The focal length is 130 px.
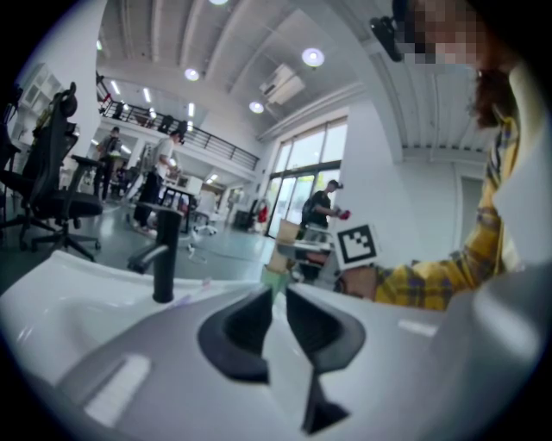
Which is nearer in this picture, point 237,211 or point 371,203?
point 371,203

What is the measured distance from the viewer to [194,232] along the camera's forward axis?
2.406 metres

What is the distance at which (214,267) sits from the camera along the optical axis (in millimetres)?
1347

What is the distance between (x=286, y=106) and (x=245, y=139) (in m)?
2.559

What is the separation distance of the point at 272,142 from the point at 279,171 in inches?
75.60

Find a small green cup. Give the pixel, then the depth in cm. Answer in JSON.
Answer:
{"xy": [274, 278], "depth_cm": 29.3}

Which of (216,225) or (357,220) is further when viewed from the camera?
(216,225)

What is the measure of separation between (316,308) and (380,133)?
3486 millimetres

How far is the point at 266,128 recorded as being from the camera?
6.089 metres

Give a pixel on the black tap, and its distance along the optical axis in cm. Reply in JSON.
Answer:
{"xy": [165, 254], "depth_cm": 17.5}

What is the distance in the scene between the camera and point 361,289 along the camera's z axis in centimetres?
18.0

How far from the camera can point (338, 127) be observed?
3303 mm

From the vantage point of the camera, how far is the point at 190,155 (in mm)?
4469

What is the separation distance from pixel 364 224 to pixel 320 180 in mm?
3650

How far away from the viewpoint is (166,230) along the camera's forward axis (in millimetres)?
180

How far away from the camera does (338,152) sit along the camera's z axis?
3165 millimetres

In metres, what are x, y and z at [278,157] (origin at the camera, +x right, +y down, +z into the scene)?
(0.024, -2.838, 5.498)

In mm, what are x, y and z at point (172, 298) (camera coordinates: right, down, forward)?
(-210, 158, 195)

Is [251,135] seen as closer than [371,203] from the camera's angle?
No
